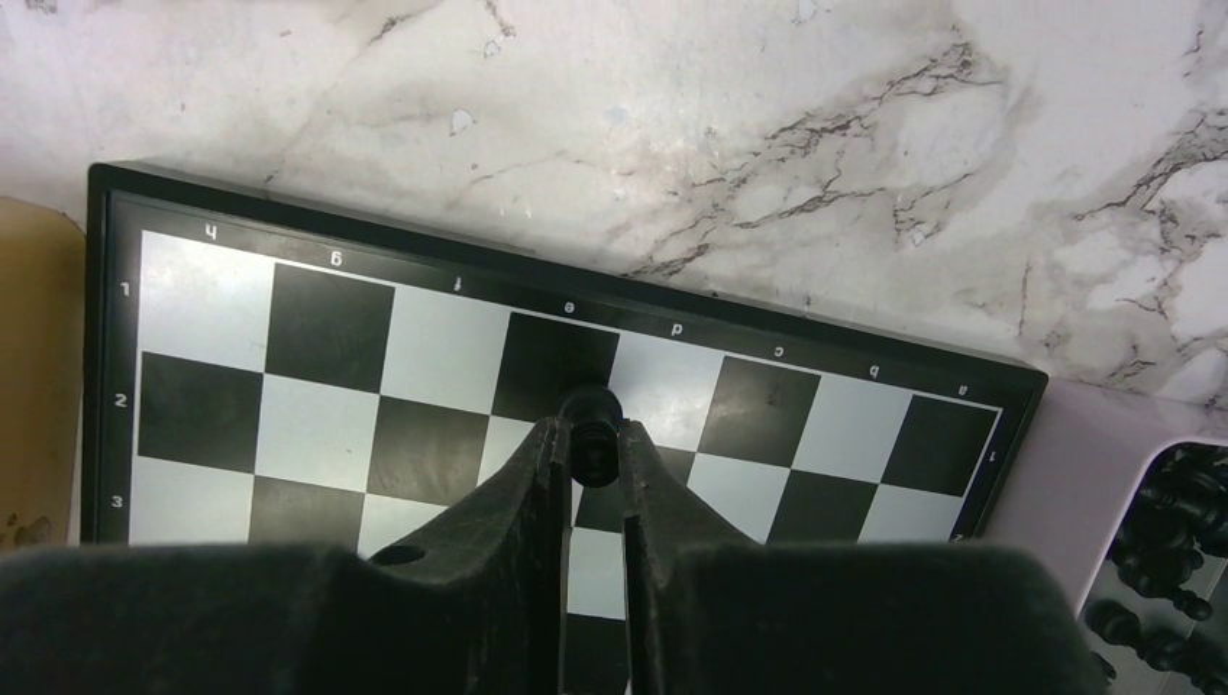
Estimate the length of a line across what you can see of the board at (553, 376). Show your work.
Actual span ≈ 28.0 cm
Edges: (88, 353), (1034, 401)
Apparent span = √((1034 − 88)² + (401 − 353)²) = 947 px
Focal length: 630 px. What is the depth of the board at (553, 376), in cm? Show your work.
Distance from the camera = focal length × actual span ÷ apparent span = 630 × 28.0 ÷ 947 = 18.6 cm
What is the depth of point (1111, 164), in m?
0.200
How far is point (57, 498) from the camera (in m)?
0.185
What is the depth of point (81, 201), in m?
0.171
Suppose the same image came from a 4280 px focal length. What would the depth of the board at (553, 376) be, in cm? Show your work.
Distance from the camera = focal length × actual span ÷ apparent span = 4280 × 28.0 ÷ 947 = 126.5 cm
